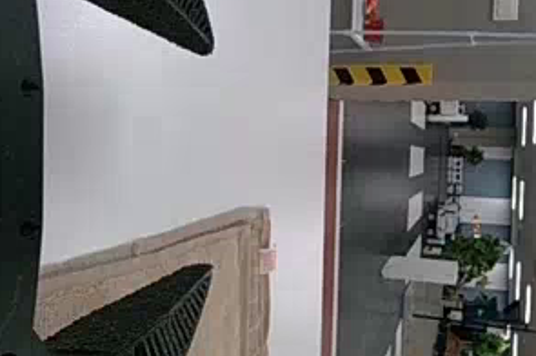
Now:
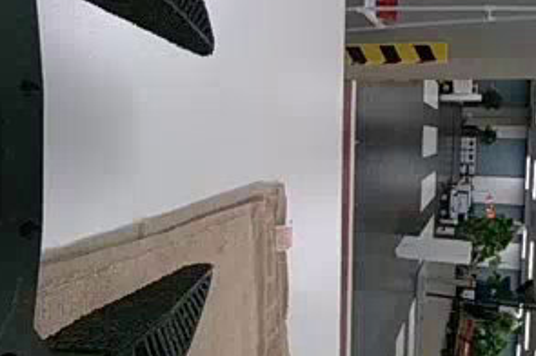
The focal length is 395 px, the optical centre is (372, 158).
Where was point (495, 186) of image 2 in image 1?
[481, 206]
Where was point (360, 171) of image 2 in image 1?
[347, 190]
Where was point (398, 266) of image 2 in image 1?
[384, 286]
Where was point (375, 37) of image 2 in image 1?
[361, 59]
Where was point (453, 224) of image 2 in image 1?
[440, 244]
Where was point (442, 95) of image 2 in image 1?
[429, 115]
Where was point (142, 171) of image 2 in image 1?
[132, 189]
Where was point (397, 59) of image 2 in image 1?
[383, 80]
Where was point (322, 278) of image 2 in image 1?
[303, 295]
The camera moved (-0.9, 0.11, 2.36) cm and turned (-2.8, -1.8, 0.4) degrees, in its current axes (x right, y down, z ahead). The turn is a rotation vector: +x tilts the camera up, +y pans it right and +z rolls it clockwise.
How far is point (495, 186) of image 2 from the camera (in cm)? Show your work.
Match in image 1: (481, 206)
Lens distortion: small
With the camera's turn undone = (481, 206) rotated by (2.8, 1.8, -0.4) degrees = (494, 186)
Shift in x = 494 - 495 = -1 px, too small to triangulate
Depth ≈ 1208.7 cm
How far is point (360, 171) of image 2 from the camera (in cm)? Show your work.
Match in image 1: (347, 190)
Lens distortion: small
With the camera's turn undone = (347, 190) rotated by (2.8, 1.8, -0.4) degrees = (360, 171)
Shift in x = 360 - 360 = 0 px, too small to triangulate
Depth ≈ 346.8 cm
